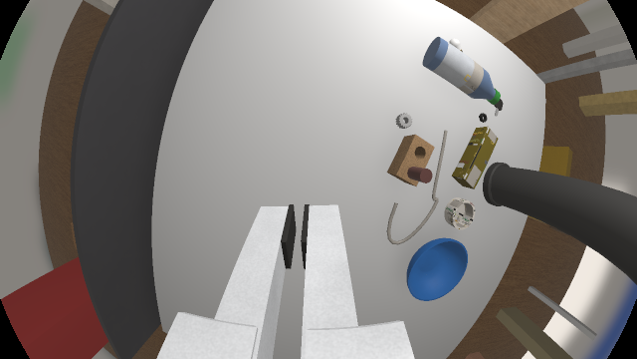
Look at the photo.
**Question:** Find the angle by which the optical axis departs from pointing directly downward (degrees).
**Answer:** 7

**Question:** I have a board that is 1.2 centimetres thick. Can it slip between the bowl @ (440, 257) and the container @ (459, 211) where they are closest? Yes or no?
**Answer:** Yes

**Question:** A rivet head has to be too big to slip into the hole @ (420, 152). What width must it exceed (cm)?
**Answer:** 1.9

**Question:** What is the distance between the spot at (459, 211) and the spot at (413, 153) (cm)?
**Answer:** 17.1

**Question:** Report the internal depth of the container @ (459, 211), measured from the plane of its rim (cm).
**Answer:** 2.6

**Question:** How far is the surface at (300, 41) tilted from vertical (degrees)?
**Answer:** 90

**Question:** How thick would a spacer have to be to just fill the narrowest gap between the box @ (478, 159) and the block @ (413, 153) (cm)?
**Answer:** 7.9

